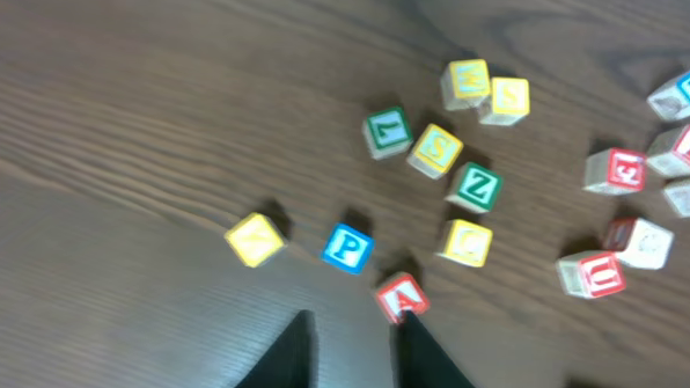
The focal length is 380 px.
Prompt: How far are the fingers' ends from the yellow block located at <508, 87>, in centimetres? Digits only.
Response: 27.6

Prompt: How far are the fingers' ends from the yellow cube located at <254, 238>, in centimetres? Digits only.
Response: 20.2

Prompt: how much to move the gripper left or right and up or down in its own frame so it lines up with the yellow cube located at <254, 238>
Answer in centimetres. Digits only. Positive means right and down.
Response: (-7.3, 7.9)

